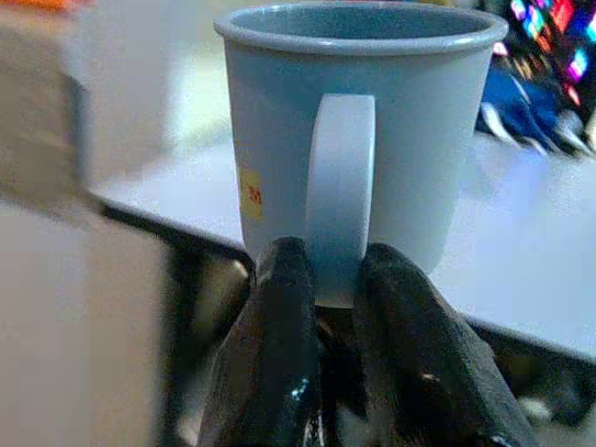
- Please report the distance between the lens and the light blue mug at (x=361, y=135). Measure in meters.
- Close to 0.089 meters.
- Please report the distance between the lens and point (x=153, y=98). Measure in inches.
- Estimated at 15.5 inches.
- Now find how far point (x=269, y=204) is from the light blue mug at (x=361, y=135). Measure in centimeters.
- Somewhere around 4.7 centimeters.
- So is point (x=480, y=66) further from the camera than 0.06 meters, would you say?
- Yes
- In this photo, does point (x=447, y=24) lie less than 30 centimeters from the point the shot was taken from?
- Yes
